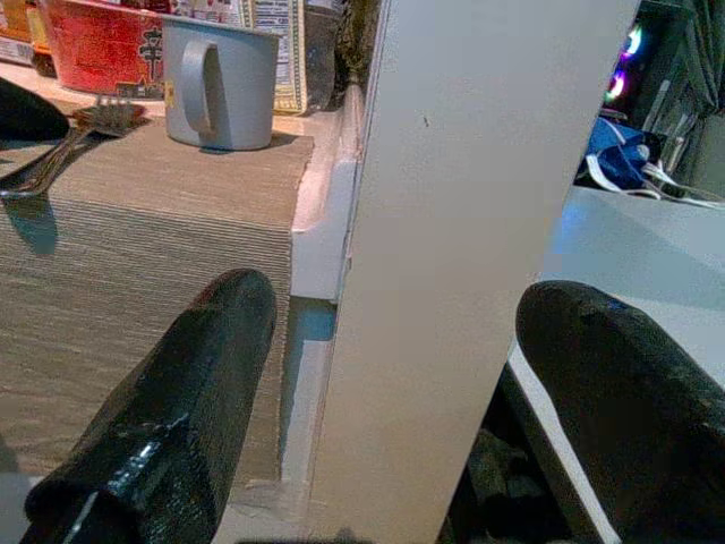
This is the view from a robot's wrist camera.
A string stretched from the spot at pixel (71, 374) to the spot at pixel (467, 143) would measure 232 millimeters.
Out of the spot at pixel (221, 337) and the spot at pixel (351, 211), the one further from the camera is the spot at pixel (351, 211).
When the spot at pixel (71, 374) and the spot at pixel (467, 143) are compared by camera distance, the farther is the spot at pixel (71, 374).
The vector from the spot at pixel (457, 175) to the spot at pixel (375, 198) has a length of 36 millimeters.
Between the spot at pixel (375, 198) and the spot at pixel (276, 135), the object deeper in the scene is the spot at pixel (276, 135).
